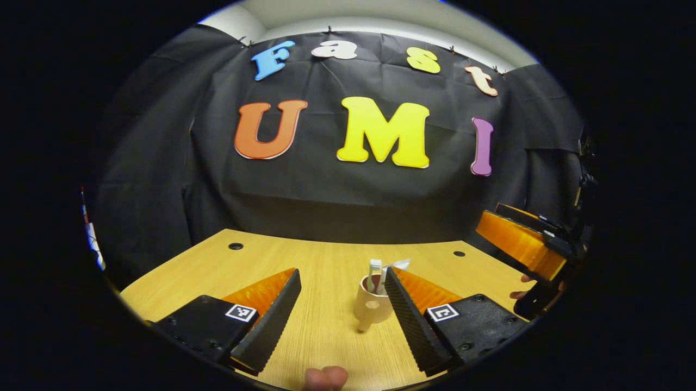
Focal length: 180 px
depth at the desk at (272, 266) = 38.5 centimeters.
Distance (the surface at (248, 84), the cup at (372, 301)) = 95.9 centimeters.
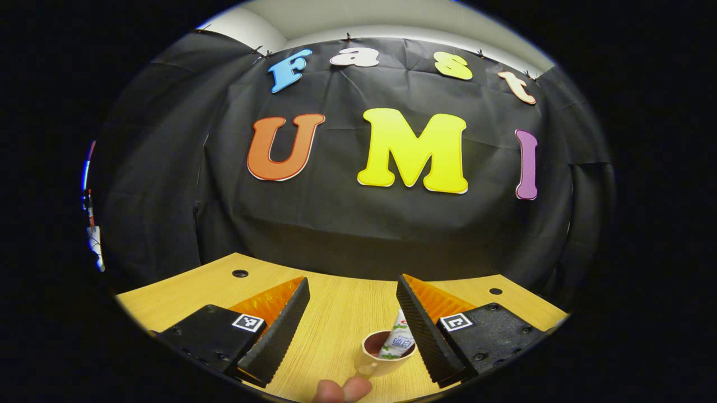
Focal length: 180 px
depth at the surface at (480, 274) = 48.3 centimeters.
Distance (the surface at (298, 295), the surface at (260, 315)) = 3.8 centimeters.
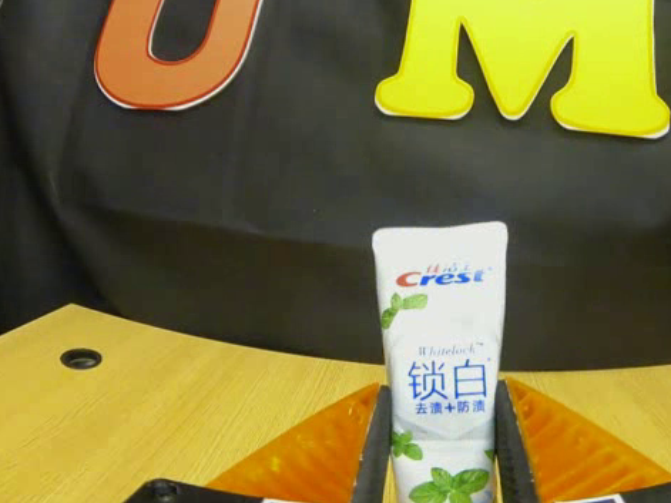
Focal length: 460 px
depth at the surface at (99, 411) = 37.3 centimeters.
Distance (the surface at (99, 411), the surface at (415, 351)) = 38.5 centimeters.
